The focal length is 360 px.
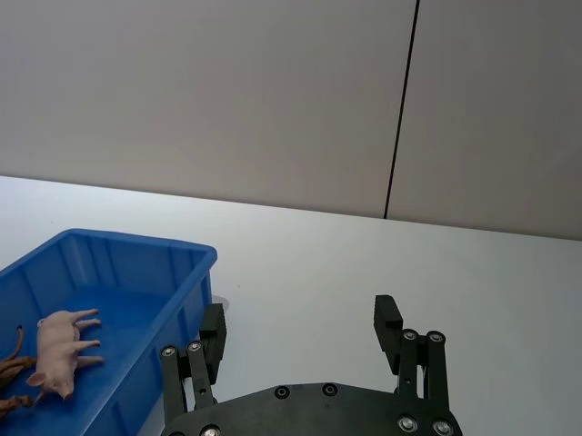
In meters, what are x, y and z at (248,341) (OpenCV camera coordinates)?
(-0.040, 0.119, 0.345)

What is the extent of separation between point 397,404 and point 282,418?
0.04 m

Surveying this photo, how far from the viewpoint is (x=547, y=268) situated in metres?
0.45

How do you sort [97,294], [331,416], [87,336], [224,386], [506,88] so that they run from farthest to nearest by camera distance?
[506,88]
[97,294]
[87,336]
[224,386]
[331,416]

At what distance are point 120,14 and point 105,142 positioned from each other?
0.20 m

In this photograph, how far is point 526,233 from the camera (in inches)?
21.34

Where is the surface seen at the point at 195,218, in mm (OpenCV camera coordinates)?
(-146, 0, 553)

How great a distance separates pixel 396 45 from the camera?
18.17 inches

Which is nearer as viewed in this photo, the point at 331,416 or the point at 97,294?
the point at 331,416

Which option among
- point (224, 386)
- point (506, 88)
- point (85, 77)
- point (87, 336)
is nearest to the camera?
point (224, 386)

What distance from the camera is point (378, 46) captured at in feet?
1.53

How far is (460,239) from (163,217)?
44.0cm

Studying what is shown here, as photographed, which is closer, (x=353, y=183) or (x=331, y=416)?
(x=331, y=416)

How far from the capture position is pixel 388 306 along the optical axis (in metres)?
0.16

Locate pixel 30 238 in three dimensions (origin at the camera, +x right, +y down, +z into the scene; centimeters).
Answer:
(-36.1, 2.8, 49.4)

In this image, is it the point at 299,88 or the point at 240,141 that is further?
the point at 240,141

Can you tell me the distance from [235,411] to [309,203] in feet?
1.61

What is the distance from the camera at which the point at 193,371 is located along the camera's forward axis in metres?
0.14

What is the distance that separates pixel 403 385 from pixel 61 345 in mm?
292

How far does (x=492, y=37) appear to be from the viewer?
0.43 metres

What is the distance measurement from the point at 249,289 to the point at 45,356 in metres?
0.20

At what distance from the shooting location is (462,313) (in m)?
0.38

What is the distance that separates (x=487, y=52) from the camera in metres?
0.44
